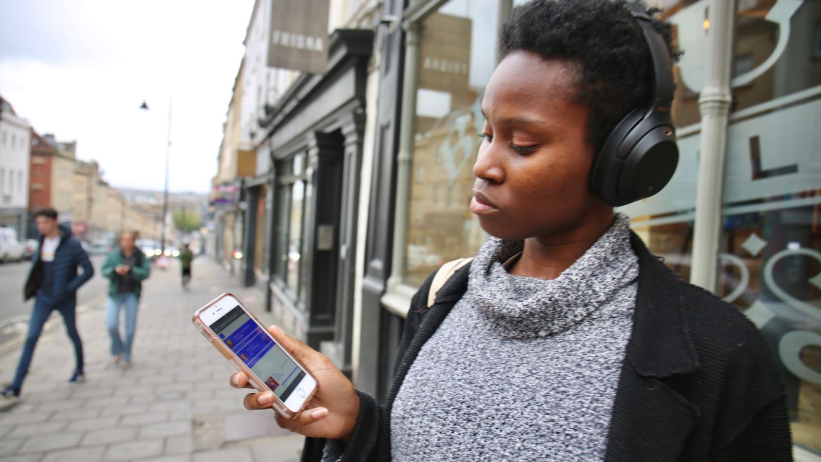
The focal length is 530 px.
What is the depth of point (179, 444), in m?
4.273
